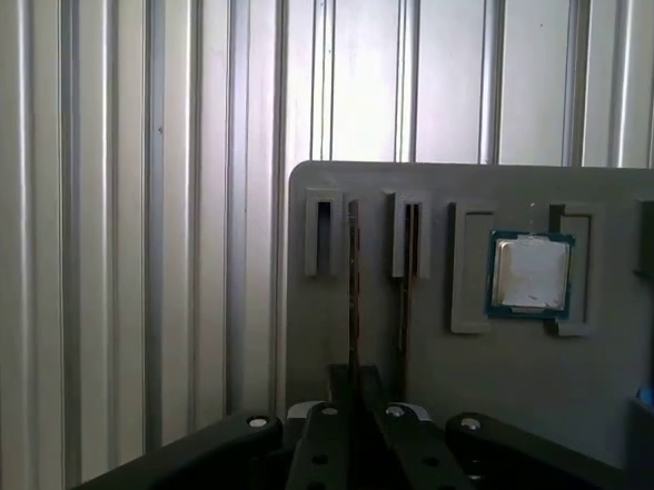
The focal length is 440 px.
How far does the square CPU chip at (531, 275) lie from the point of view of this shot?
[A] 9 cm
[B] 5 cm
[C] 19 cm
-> C
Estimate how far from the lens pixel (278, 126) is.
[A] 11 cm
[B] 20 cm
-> B
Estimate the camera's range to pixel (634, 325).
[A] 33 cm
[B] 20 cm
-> B
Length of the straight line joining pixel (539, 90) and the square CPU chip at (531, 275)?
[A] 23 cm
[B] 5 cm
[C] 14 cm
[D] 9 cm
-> D
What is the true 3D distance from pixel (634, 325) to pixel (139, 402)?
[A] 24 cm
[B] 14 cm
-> A
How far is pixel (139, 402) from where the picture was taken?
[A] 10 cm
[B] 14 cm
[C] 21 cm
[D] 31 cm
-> C
